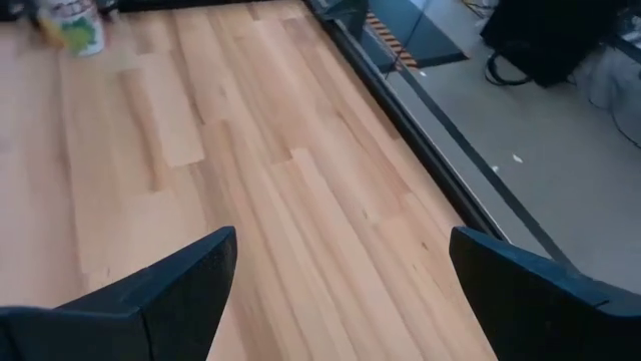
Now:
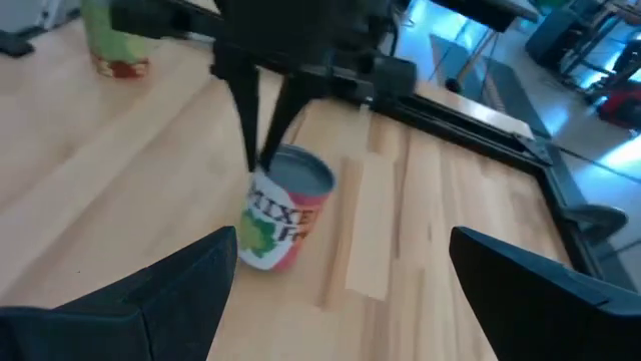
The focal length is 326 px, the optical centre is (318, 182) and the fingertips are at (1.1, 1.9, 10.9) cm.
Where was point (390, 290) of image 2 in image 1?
[205, 149]
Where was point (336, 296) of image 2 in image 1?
[165, 177]
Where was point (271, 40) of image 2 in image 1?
out of view
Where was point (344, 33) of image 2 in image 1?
out of view
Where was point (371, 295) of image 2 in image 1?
[191, 161]
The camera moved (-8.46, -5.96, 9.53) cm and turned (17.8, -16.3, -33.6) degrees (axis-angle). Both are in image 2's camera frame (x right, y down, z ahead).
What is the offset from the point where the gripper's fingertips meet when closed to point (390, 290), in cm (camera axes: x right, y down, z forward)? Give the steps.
Match in image 1: (205, 149)
Lens distortion: small
With the camera's turn undone = (205, 149) rotated by (-17.8, 16.3, 33.6) degrees = (304, 217)
Shift in x = 304 − 390 = -86 px
Pixels from centre = 304 − 318 = -14 px
Depth = (focal length × move right − pixels from centre × move ahead) / shift = (326 × (-8.46) − (-14) × 9.53) / (-86) = (-2757.96 − (-133.42)) / (-86) = -2624.54 / (-86) = 30.5 cm
Right of the camera = (x − centre x) × depth / focal length = (390 − 318) × 30.5 / 326 = 6.7 cm
Down from the camera = (y − centre y) × depth / focal length = (290 − 182) × 30.5 / 326 = 10.1 cm
Offset = (right, down, depth) − fingertips = (6.7, 10.1, 30.5) − (1.1, 1.9, 10.9) = (5.6, 8.2, 19.6) cm
If I closed now, would that point be between the fingertips? no
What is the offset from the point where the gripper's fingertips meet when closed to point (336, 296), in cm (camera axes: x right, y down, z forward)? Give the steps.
Match in image 1: (165, 177)
Lens distortion: small
With the camera's turn undone = (165, 177) rotated by (-17.8, 16.3, 33.6) degrees = (260, 218)
Shift in y = 218 − 296 = -78 px
Pixels from centre = 218 − 182 = 36 px
Depth = (focal length × move down − pixels from centre × move ahead) / shift = (326 × (-5.96) − 36 × 9.53) / (-78) = (-1942.96 − 343.08) / (-78) = -2286.04 / (-78) = 29.3 cm
Right of the camera = (x − centre x) × depth / focal length = (336 − 318) × 29.3 / 326 = 1.6 cm
Down from the camera = (y − centre y) × depth / focal length = (296 − 182) × 29.3 / 326 = 10.2 cm
Offset = (right, down, depth) − fingertips = (1.6, 10.2, 29.3) − (1.1, 1.9, 10.9) = (0.5, 8.3, 18.4) cm
If I closed now, would that point be between the fingertips? no
